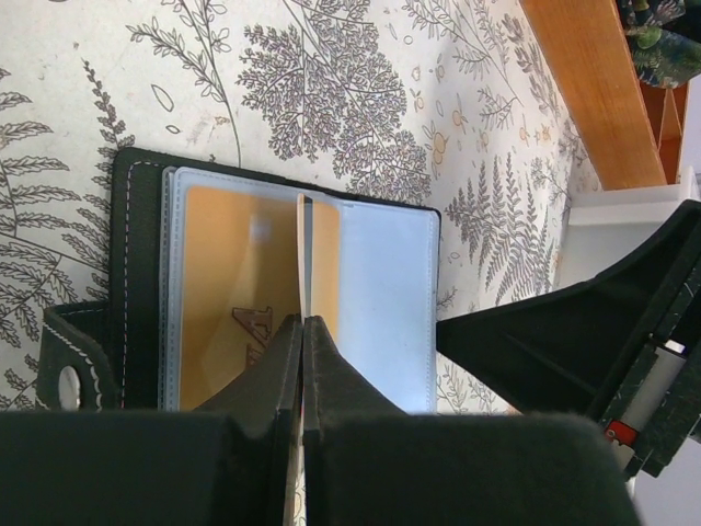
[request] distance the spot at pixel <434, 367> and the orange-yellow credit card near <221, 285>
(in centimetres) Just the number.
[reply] 12.5
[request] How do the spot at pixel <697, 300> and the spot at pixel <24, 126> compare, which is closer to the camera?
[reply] spot at pixel <24, 126>
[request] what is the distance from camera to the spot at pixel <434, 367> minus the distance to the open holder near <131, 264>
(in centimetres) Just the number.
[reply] 10.5
